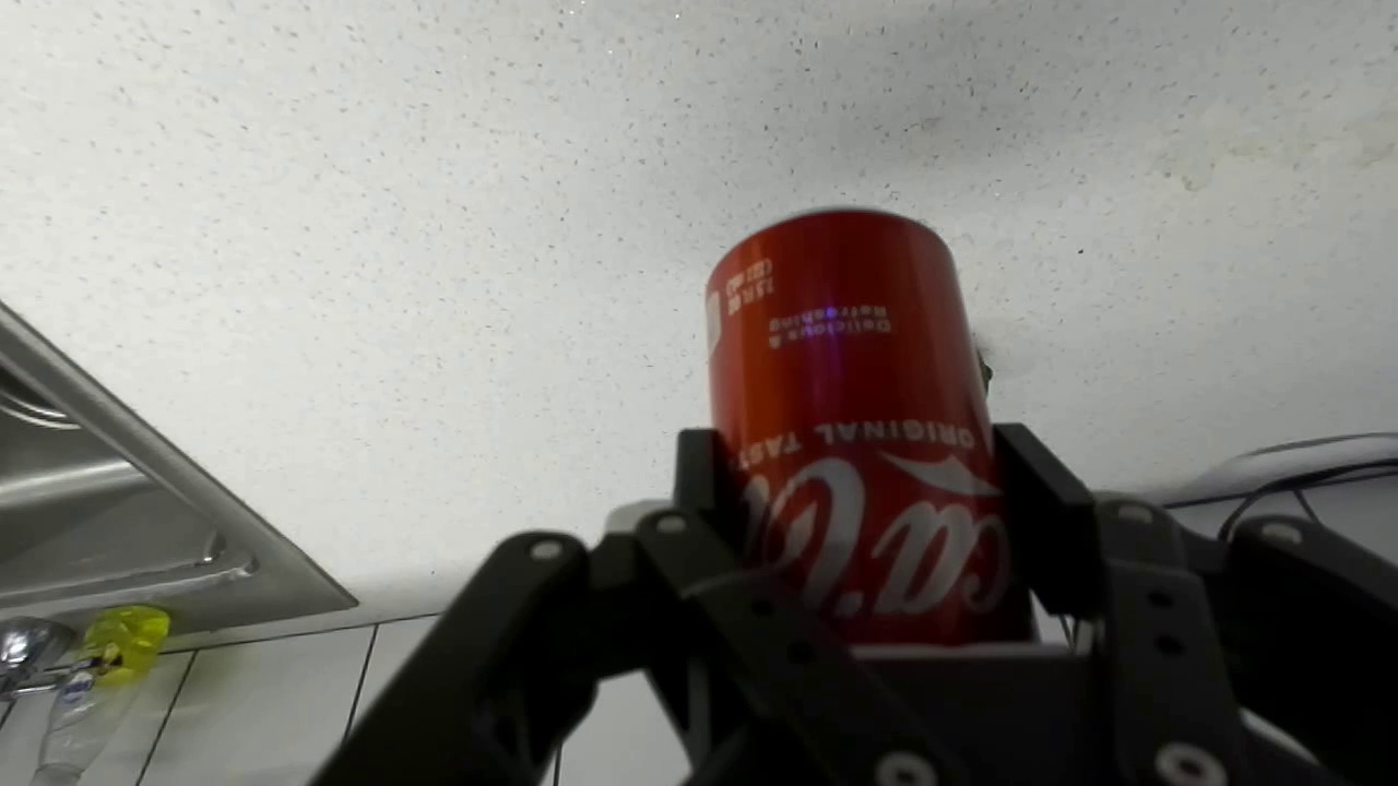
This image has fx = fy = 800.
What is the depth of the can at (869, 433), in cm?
15.0
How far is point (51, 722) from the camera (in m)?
0.704
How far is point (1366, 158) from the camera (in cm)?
40.1
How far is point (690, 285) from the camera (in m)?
0.463
